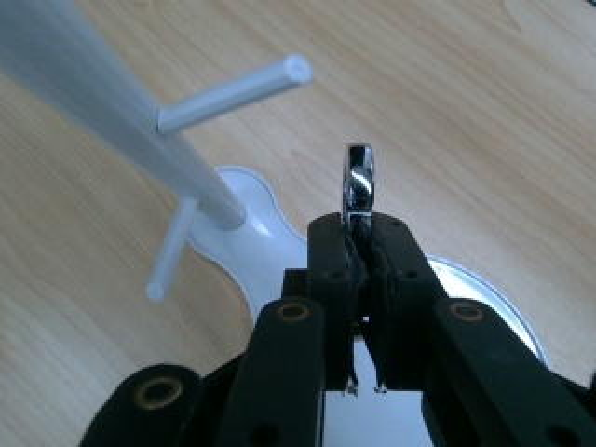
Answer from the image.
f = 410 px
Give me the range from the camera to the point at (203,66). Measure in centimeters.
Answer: 27.9
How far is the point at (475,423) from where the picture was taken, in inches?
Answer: 2.1
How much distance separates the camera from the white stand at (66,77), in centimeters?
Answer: 8.5
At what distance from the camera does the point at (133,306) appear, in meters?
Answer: 0.252
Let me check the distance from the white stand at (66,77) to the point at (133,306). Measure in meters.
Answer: 0.192
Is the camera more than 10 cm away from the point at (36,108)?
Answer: Yes
